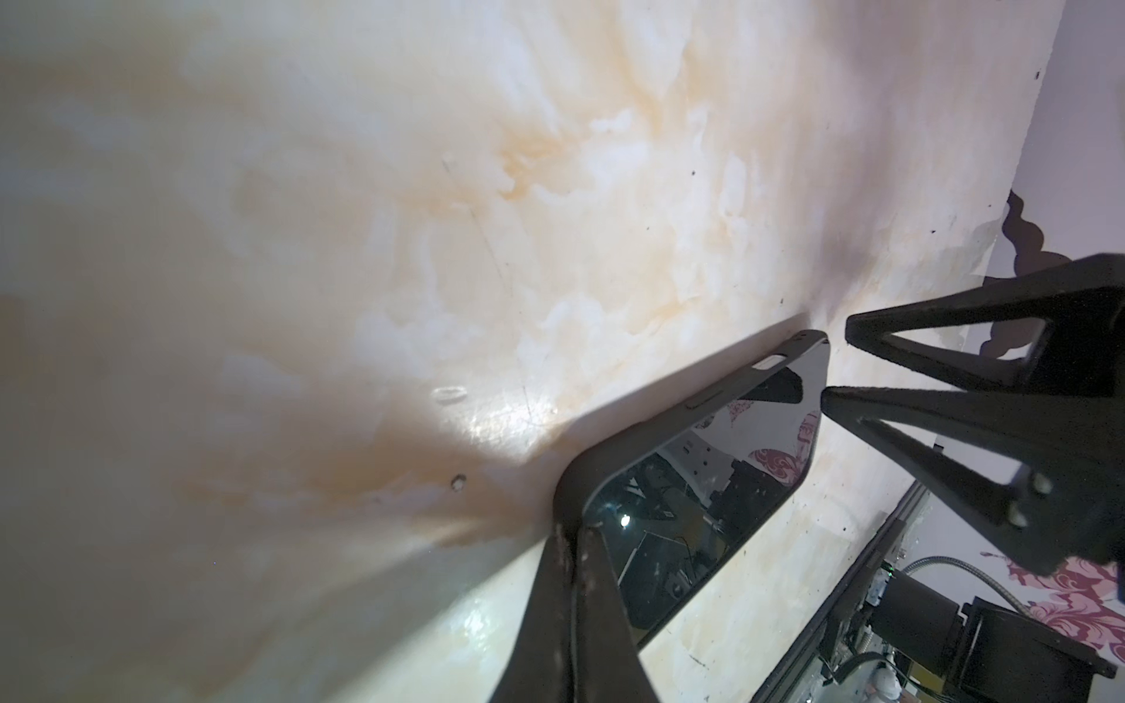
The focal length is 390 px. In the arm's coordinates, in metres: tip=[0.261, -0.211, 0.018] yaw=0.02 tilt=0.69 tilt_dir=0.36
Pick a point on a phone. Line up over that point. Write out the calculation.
Phone: pixel (689, 479)
Going straight down, the gripper lands at: (540, 535)
Gap right in the picture ~ 0.050 m
Gap up in the picture ~ 0.000 m
Picture right, in the arm's axes = (cos(yaw), sin(yaw)) = (cos(0.02), sin(0.02)) = (1.000, 0.020)
Picture up, in the arm's axes = (-sin(yaw), cos(yaw)) = (-0.020, 1.000)
Move = gap right * picture right + gap up * picture up = 0.050 * (1.000, 0.020) + 0.000 * (-0.020, 1.000) = (0.050, 0.001) m
Target = tip + move = (0.261, -0.211) + (0.050, 0.001) = (0.311, -0.210) m
Length of the move = sqrt(0.050**2 + 0.001**2) = 0.050 m
Lined up already (within 0.02 m)? 0.050 >= 0.02, so no
